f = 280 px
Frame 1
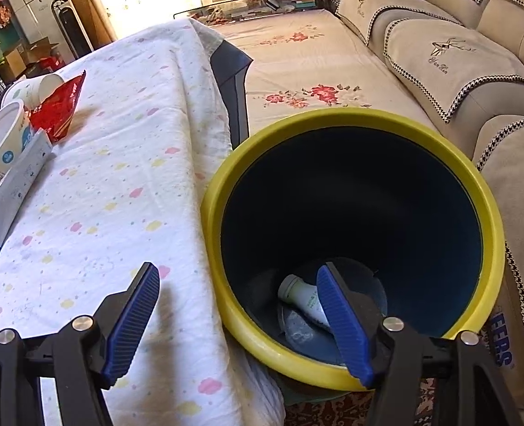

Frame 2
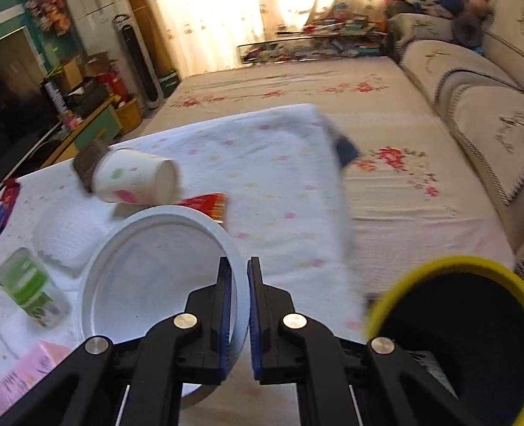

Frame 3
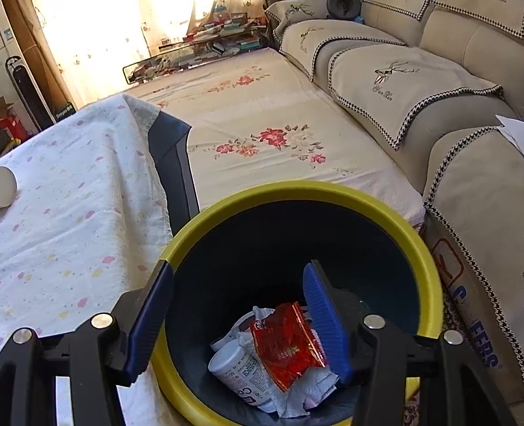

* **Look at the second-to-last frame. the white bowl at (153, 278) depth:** 0.13 meters
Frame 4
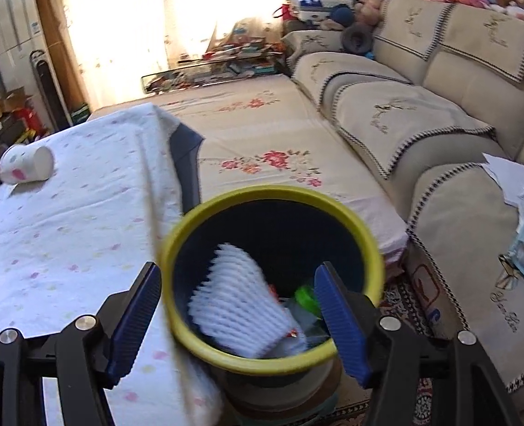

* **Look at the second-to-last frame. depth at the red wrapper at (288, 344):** 0.26 meters
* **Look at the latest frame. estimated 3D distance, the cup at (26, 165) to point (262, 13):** 2.67 meters
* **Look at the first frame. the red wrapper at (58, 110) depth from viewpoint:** 0.22 meters
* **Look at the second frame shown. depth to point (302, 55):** 2.08 meters
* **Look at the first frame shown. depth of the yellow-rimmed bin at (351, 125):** 0.25 meters
